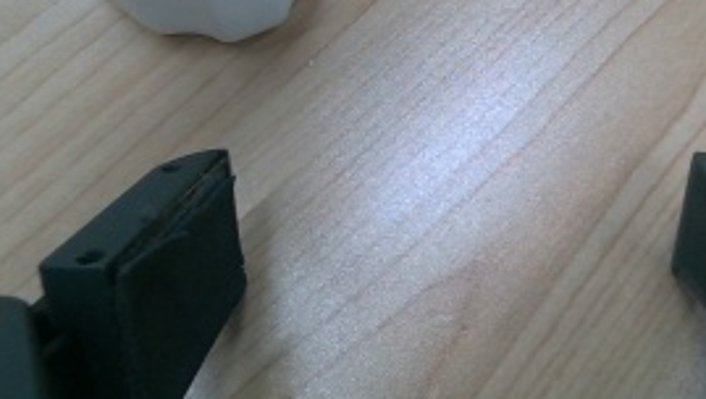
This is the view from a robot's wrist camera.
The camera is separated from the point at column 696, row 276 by 0.08 m.
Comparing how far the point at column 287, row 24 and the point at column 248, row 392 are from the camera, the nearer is the point at column 248, row 392.
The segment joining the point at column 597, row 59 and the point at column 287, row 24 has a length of 0.07 m.
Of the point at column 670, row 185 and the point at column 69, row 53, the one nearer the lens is the point at column 670, row 185.
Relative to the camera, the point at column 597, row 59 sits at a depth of 0.12 m.
